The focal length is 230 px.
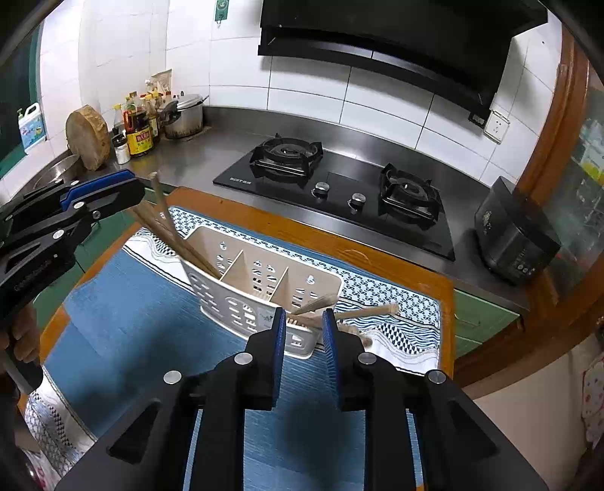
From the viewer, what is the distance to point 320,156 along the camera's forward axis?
823mm

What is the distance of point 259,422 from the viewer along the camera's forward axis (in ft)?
0.814

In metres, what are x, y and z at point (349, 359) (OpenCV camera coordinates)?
(0.019, 0.039, 0.081)

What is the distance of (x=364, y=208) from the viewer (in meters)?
0.639

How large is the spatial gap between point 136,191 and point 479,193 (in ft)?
3.651

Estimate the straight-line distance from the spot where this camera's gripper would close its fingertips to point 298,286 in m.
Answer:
0.158

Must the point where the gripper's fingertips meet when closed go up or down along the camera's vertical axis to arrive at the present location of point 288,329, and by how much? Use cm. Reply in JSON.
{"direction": "down", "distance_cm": 4.7}

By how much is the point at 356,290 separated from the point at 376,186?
0.472 meters

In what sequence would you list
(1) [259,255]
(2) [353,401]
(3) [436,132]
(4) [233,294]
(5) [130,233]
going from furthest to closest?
(3) [436,132]
(5) [130,233]
(1) [259,255]
(4) [233,294]
(2) [353,401]

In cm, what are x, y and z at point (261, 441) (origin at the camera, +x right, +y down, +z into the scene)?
(-5.2, 23.9, 22.9)

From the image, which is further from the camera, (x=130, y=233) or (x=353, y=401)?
(x=130, y=233)

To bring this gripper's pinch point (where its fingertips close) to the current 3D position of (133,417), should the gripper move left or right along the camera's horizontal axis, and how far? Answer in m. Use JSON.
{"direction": "left", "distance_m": 0.051}

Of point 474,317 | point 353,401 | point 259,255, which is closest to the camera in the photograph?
point 353,401

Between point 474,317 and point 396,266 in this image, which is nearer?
point 396,266

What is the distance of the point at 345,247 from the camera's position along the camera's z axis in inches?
19.62

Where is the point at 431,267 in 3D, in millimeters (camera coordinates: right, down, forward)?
(330, 26, 523)

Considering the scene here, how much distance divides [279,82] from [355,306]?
35.79 inches

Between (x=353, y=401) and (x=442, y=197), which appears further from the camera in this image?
(x=442, y=197)

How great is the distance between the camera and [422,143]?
758 mm

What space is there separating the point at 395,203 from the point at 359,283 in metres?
0.372

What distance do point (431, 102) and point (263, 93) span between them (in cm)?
69.1

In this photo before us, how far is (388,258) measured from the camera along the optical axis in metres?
0.493

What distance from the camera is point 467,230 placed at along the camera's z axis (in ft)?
2.183

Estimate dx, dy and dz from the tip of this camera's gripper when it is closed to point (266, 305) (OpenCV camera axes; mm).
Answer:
(-35, 10, 92)

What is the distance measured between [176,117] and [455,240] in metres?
1.145

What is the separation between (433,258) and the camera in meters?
0.545

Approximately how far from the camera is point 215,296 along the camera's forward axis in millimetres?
264
